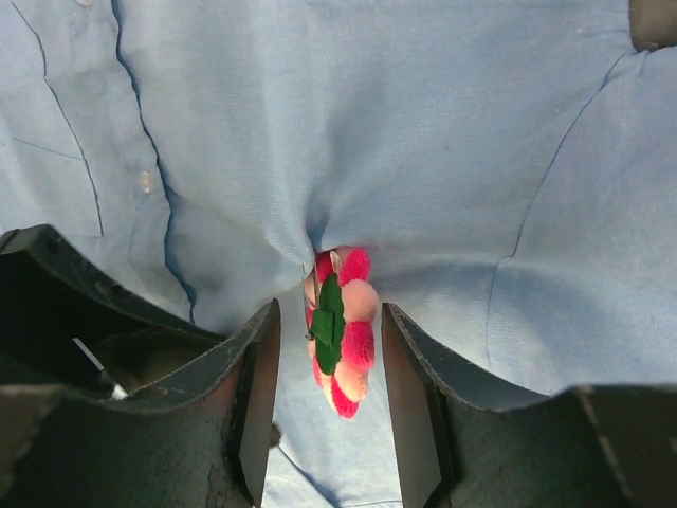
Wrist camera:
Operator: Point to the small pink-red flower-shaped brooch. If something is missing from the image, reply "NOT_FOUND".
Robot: column 341, row 344
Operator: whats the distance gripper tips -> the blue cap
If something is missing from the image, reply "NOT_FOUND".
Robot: NOT_FOUND
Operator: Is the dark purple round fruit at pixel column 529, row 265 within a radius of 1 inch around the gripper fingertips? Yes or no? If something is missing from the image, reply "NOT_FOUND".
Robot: NOT_FOUND
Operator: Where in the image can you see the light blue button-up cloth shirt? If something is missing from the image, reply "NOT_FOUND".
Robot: column 423, row 138
